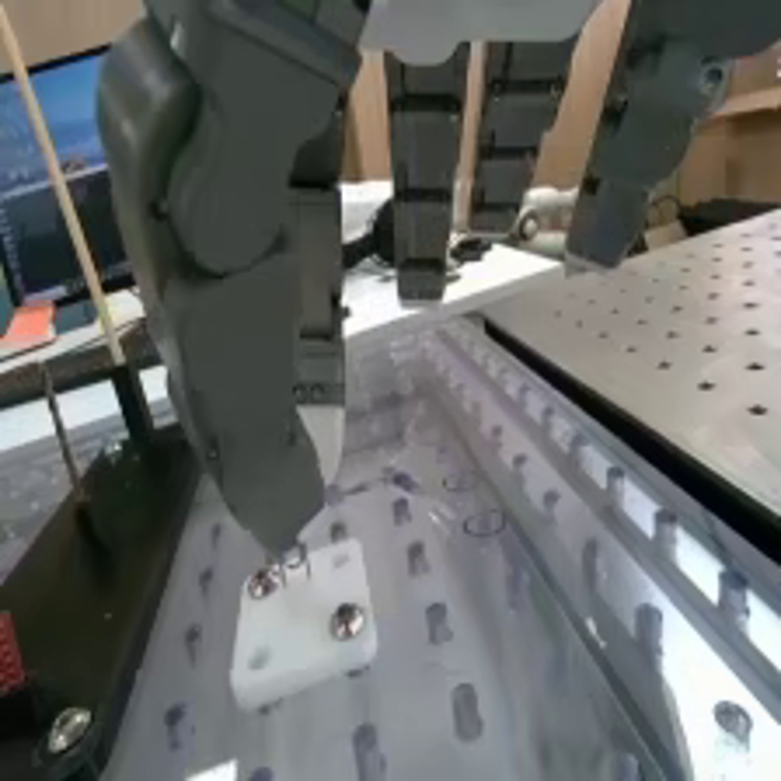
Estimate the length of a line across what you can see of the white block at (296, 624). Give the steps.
Physical span: about 4.0 cm
Opposite edges: (236, 635), (370, 611)
Apparent span = sqrt((370 - 236)^2 + (635 - 611)^2) = 136 px
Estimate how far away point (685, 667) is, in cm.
11.3
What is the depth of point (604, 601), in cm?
13.2
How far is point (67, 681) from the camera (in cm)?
13.9
